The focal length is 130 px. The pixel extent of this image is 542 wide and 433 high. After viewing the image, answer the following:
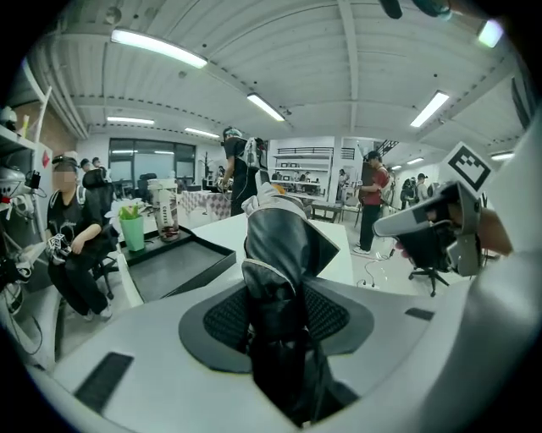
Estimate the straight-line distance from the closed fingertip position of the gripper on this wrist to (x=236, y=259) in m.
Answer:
0.260

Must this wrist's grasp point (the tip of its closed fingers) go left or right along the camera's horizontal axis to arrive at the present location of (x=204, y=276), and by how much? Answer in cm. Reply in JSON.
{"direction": "left", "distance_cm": 14.7}

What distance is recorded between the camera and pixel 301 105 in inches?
89.28

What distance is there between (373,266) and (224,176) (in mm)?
2364

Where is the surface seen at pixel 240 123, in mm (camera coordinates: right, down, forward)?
(-1074, -2989, 3587)

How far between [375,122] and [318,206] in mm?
2954

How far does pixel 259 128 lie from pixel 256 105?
1432 mm

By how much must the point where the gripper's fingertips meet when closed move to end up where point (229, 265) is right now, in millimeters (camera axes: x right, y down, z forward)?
(-115, 71, 187)

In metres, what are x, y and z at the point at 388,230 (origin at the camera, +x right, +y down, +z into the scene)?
(0.171, 0.023, 0.152)

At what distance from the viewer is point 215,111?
2.698 meters

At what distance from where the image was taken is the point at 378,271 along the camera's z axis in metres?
1.398

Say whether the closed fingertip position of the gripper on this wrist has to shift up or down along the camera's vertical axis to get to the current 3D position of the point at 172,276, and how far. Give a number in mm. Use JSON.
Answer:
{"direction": "down", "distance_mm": 84}

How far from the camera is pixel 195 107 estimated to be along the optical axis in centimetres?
237.4

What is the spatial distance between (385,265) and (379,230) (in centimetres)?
216.7

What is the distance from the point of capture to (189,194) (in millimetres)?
1708

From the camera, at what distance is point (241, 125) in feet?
12.205

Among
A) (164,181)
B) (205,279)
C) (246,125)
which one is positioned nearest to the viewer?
(205,279)

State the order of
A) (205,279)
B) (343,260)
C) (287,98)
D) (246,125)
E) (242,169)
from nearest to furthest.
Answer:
1. (205,279)
2. (343,260)
3. (242,169)
4. (287,98)
5. (246,125)

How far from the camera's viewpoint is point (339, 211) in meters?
1.877

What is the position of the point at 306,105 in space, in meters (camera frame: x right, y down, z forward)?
(0.742, -2.418, 2.244)

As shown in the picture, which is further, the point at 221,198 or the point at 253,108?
the point at 253,108

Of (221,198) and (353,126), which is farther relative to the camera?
(353,126)

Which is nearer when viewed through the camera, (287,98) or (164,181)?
(164,181)

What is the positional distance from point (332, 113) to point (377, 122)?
1220 mm

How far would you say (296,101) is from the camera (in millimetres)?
2301

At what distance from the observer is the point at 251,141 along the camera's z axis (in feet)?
4.489

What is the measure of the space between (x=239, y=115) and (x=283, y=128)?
153.0 centimetres
